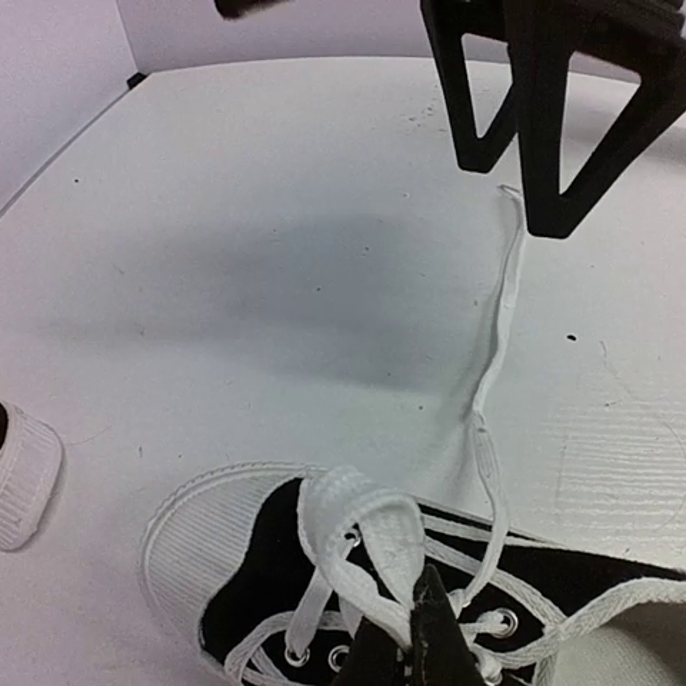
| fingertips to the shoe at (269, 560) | 7.8 centimetres. |
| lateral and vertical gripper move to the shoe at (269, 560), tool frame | Left: 5.0 centimetres, down: 4.7 centimetres. |
